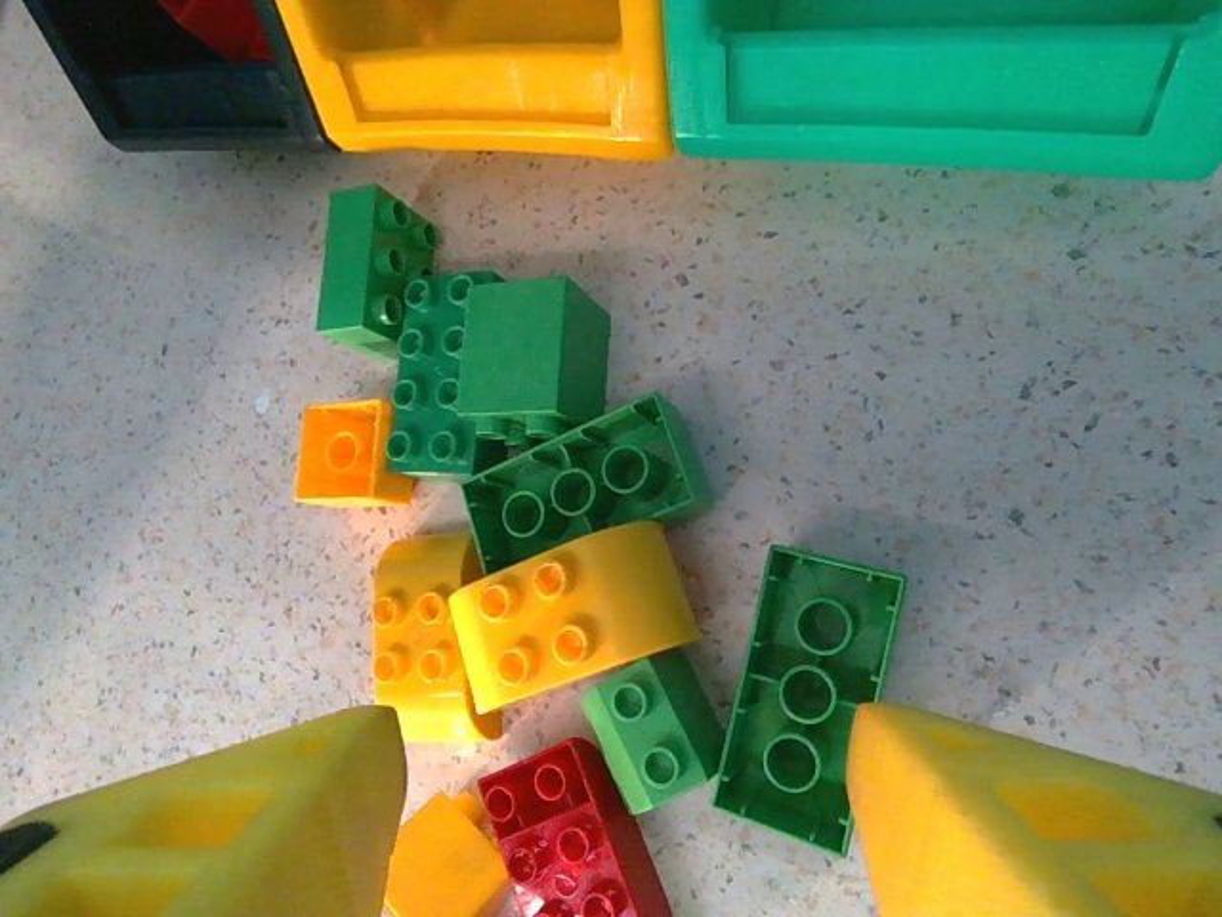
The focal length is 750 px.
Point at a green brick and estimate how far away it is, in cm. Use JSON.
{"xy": [652, 715], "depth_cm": 17.7}
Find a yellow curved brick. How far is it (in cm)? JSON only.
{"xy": [592, 606], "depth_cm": 17.7}
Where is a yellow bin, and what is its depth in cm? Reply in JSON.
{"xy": [443, 75], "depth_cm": 21.5}
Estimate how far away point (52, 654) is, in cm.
30.4
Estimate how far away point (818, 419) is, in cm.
20.2
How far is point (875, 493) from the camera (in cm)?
19.4
